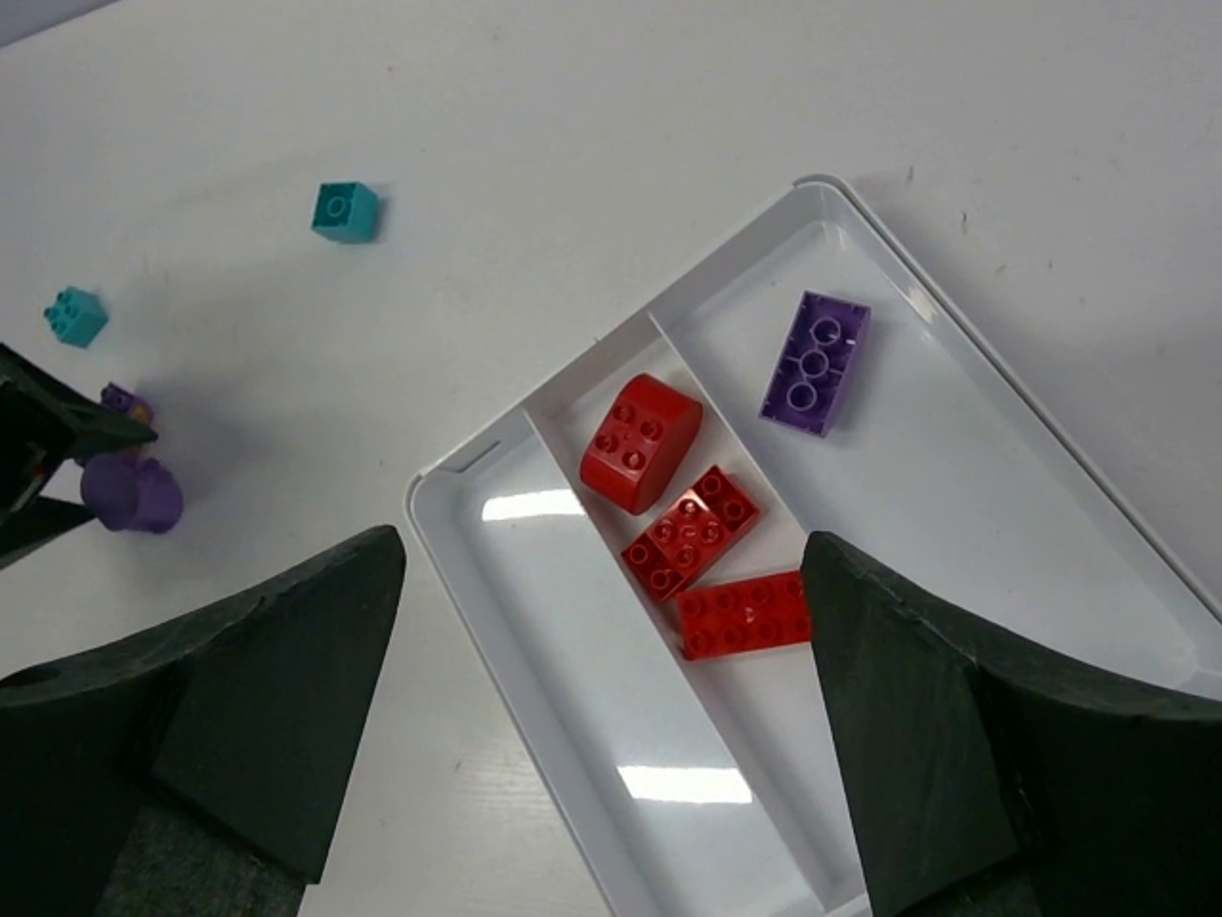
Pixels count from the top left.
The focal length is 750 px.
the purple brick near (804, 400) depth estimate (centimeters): 35
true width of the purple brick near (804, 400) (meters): 0.03
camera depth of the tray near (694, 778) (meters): 0.35
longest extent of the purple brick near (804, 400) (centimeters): 6
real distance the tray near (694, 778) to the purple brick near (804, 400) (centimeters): 18
